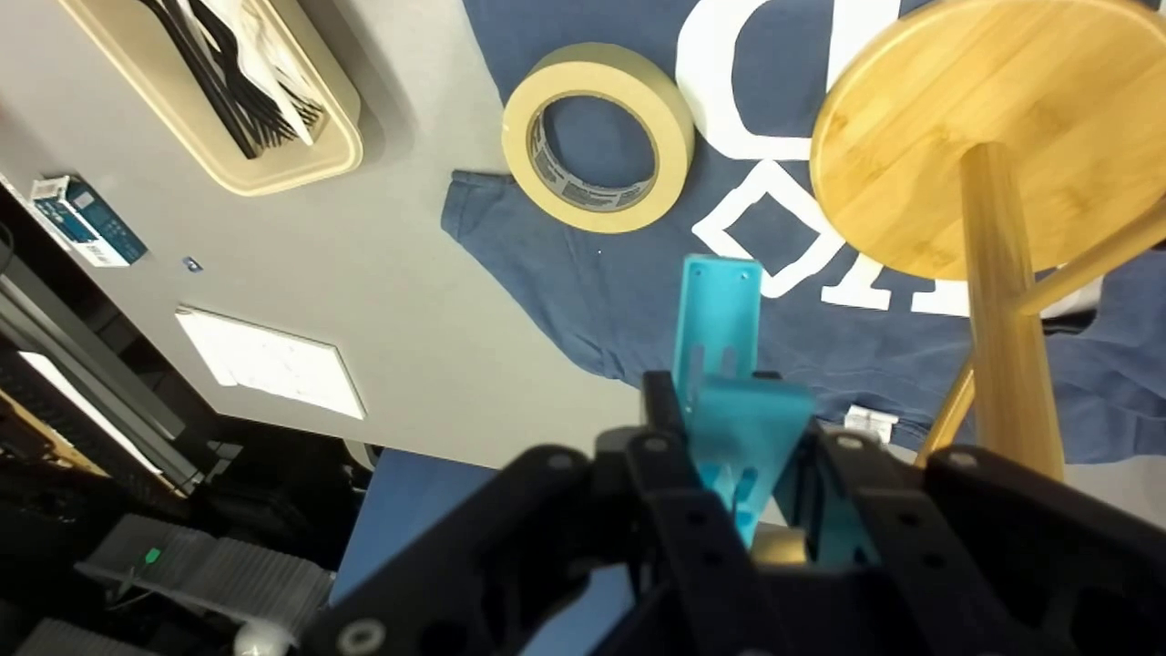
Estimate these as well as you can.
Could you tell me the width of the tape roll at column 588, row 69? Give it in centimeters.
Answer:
It measures about 11cm.
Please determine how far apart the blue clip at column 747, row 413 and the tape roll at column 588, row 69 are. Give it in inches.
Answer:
About 11in, straight-line.
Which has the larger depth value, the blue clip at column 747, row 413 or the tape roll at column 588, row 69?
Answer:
The tape roll is more distant.
